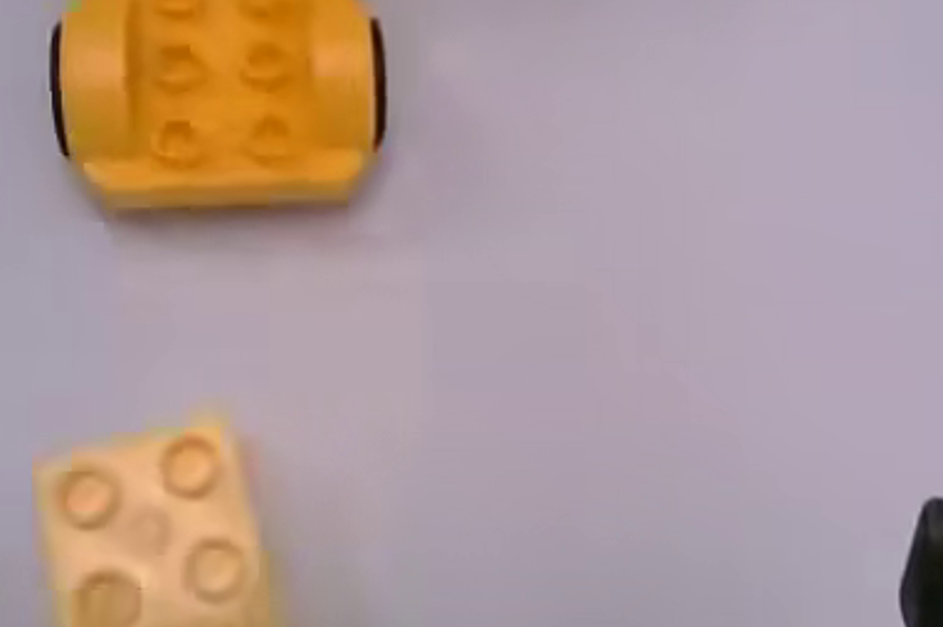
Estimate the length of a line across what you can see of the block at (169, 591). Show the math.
Actual span ≈ 3.1 cm
Endpoints: (58, 620), (266, 567)
Apparent span = √((266 − 58)² + (620 − 567)²) = 215 px
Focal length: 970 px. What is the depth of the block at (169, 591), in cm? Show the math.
Depth = focal length × actual span ÷ apparent span = 970 × 3.1 ÷ 215 = 14.0 cm
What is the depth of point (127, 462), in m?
0.15
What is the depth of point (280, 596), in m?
0.16
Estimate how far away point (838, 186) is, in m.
0.21
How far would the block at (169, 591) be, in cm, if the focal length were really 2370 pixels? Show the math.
Depth = focal length × actual span ÷ apparent span = 2370 × 3.1 ÷ 215 = 34.2 cm
